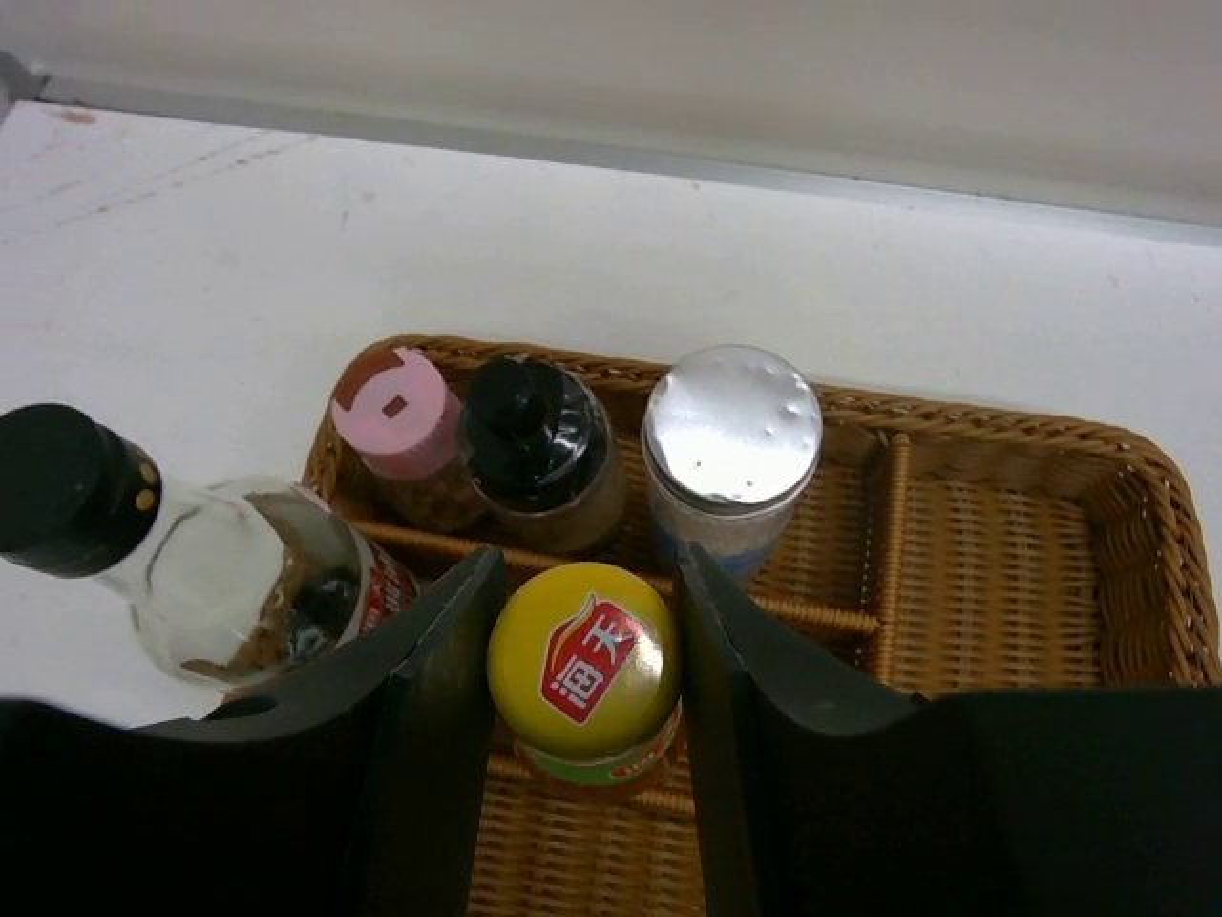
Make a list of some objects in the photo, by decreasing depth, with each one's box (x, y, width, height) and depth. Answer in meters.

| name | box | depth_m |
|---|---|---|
| brown wicker basket | [306, 336, 914, 581] | 0.371 |
| pink-capped bottle | [330, 348, 155, 185] | 0.300 |
| black-capped bottle | [462, 357, 164, 197] | 0.283 |
| silver-lidded jar | [642, 346, 181, 235] | 0.242 |
| black-capped bottle | [0, 405, 418, 283] | 0.196 |

